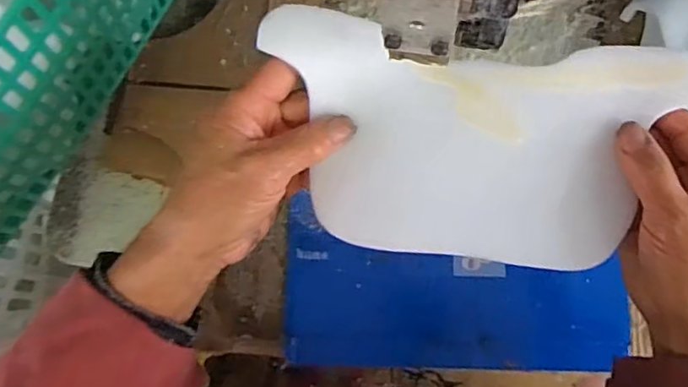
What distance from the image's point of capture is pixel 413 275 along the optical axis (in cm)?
50.9

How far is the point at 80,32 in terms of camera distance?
38.1 cm

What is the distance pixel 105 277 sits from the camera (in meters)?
0.321

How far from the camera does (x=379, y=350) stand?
51.4 centimetres

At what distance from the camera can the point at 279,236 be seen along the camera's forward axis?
539 mm

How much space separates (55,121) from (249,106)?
0.166 metres

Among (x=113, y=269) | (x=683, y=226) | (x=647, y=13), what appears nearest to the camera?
(x=683, y=226)

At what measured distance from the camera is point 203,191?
1.008ft

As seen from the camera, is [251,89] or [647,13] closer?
[251,89]

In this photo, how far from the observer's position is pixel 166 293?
325mm

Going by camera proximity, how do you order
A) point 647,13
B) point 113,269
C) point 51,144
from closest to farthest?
point 113,269 < point 51,144 < point 647,13

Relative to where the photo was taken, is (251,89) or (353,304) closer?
(251,89)

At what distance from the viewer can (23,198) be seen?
0.428 meters

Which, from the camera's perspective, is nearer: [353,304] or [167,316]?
[167,316]

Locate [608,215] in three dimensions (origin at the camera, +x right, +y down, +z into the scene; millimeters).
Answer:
(156, 13, 324)

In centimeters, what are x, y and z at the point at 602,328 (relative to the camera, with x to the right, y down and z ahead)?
(22.7, 11.8, 48.9)

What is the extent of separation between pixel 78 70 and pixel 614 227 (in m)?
0.365

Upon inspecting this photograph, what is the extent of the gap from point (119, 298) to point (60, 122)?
0.543 feet

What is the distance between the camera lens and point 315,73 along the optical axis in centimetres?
33.2

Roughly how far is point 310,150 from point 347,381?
33.5cm

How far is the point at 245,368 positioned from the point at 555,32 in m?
0.452

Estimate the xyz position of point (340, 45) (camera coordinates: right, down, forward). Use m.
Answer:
(-0.002, -0.086, 0.324)

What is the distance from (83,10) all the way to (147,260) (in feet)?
0.572
